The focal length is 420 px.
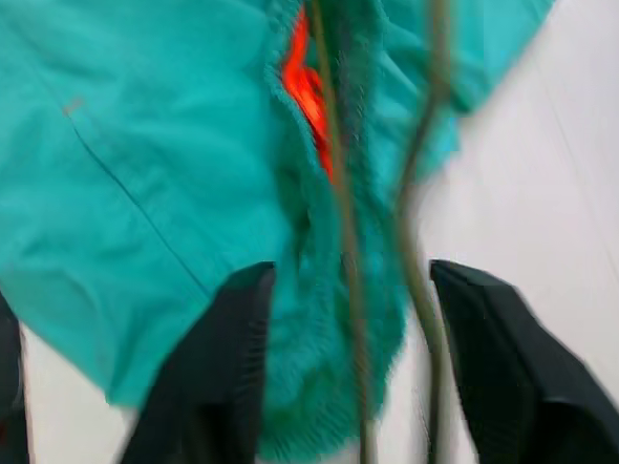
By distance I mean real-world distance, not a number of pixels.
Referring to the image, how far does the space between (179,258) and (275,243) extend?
1.57 inches

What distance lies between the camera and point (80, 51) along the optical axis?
0.554ft

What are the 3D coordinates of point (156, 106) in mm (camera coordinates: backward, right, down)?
(-177, -65, -54)

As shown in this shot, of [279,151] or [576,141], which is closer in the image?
[279,151]

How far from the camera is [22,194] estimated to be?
0.157 metres

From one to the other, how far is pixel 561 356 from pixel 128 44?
0.628 feet

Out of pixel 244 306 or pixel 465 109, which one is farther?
pixel 465 109

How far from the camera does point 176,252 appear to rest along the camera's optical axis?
16.9 cm

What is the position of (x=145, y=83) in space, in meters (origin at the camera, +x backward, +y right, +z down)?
(-0.177, -0.070, -0.064)

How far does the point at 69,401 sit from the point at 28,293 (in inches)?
1.76

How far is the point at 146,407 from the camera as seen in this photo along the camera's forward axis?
0.062 m

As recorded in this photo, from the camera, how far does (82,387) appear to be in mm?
161

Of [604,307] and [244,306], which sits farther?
[604,307]

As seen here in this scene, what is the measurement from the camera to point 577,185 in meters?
0.316

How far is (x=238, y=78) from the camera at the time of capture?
193 millimetres

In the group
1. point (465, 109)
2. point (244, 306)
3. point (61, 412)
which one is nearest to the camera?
point (244, 306)

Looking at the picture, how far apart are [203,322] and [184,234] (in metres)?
0.104

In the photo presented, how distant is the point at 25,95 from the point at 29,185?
3.7 cm

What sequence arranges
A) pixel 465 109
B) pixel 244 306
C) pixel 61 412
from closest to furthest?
pixel 244 306 → pixel 61 412 → pixel 465 109

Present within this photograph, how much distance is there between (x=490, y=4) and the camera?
11.50 inches

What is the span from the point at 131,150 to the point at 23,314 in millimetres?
75

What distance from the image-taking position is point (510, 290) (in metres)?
0.078

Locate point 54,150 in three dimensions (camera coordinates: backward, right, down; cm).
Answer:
(-16.4, -10.2, -3.3)
